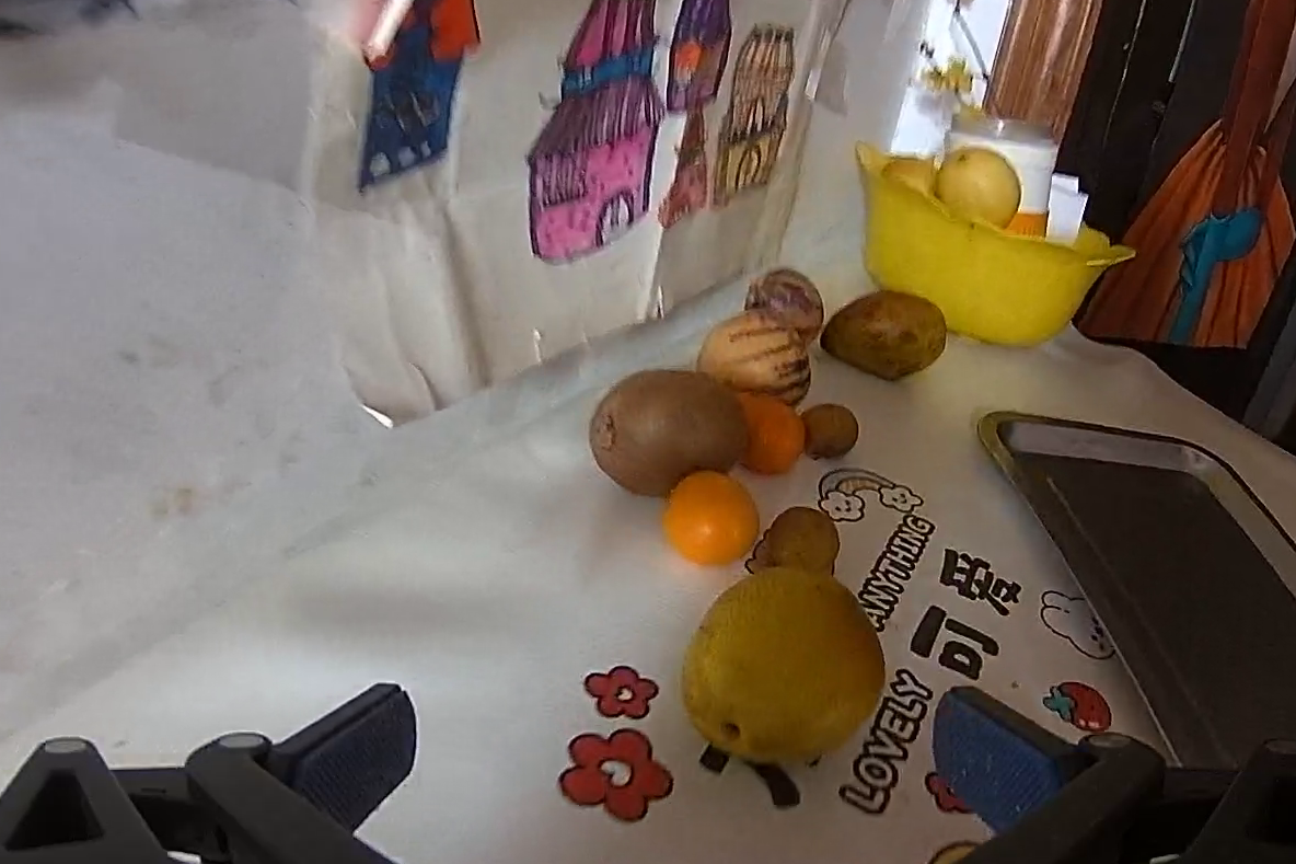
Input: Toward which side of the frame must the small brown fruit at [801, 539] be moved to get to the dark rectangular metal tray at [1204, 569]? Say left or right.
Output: Right
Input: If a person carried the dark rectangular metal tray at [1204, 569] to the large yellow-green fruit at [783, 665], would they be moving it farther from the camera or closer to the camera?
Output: Closer
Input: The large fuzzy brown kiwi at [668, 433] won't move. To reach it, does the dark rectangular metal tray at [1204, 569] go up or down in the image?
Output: Up
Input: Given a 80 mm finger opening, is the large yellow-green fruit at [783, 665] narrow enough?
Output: Yes
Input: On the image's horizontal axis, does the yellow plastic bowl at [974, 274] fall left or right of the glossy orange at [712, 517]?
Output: Right
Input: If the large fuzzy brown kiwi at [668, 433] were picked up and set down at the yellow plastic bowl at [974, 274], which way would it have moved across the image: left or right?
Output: Right
